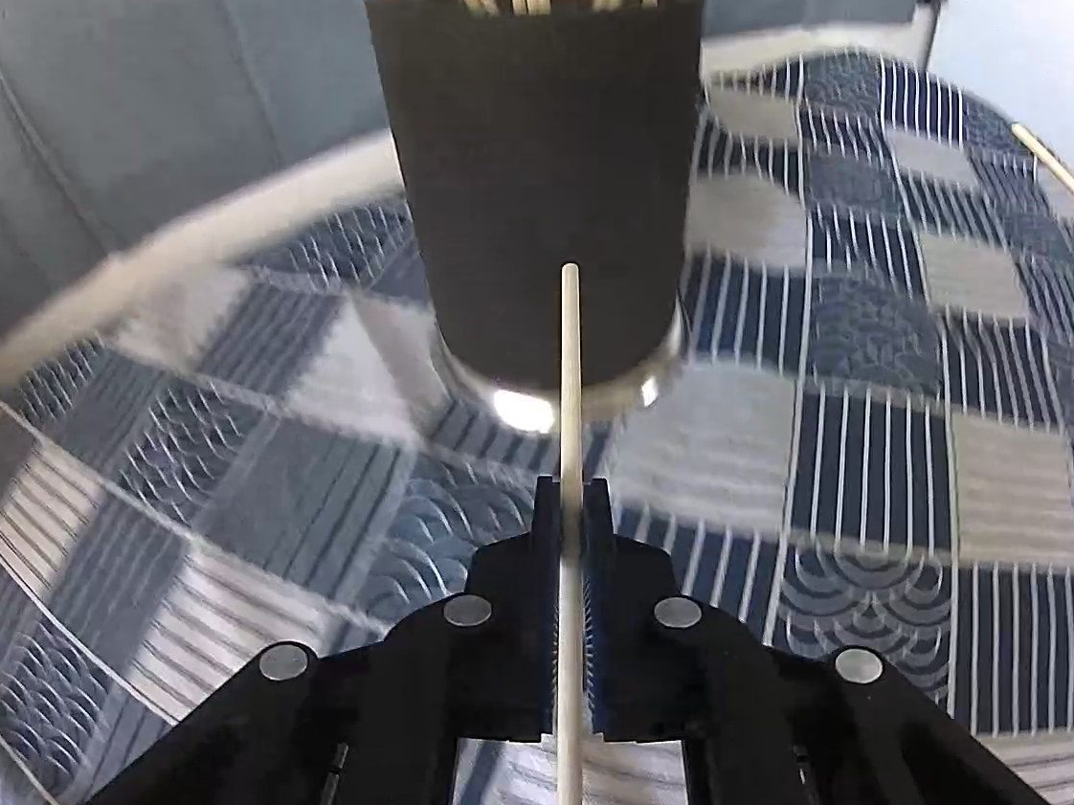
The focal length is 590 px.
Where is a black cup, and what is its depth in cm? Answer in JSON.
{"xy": [539, 168], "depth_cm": 15.9}
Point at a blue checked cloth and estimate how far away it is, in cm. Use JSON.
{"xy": [950, 417], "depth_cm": 22.7}
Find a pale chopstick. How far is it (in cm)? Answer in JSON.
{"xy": [570, 397], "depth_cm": 14.6}
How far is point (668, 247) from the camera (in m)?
0.21
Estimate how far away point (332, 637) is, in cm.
18.0
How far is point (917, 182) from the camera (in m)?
0.35
